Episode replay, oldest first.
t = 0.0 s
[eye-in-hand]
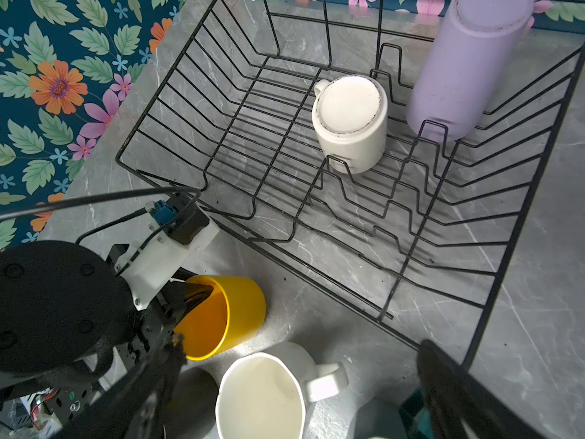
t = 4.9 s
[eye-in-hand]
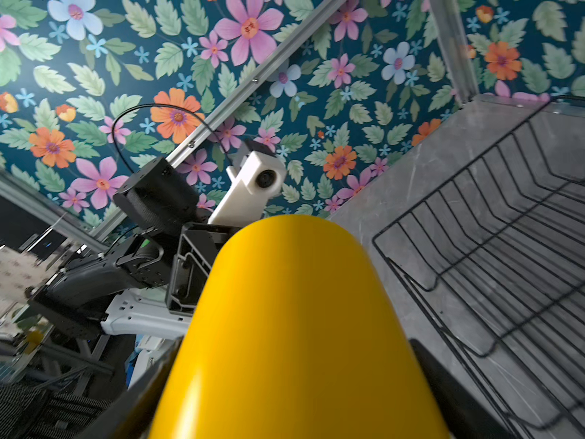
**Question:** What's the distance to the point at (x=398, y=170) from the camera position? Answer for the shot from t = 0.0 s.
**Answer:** Approx. 33.9 cm

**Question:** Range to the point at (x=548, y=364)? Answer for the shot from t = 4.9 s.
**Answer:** Approx. 28.5 cm

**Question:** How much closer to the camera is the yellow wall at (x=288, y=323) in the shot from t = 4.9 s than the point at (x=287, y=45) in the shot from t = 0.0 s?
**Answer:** 39.3 cm

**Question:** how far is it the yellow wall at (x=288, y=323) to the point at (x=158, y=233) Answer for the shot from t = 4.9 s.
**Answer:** Approx. 28.1 cm

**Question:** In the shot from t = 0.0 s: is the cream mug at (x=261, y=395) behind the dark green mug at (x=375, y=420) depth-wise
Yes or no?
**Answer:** Yes

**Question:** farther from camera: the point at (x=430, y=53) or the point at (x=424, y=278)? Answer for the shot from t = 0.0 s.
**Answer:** The point at (x=424, y=278)

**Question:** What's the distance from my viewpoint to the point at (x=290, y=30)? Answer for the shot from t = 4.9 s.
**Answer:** Approx. 55.0 cm

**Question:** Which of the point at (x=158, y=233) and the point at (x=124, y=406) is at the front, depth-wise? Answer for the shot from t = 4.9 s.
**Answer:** The point at (x=124, y=406)

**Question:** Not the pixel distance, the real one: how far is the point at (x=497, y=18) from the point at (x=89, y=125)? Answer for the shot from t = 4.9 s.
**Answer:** Approx. 91.0 cm

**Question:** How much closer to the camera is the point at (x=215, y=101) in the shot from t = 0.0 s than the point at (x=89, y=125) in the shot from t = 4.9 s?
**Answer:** 9.4 cm

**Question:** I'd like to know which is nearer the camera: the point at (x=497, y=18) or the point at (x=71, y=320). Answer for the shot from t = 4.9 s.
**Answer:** The point at (x=71, y=320)

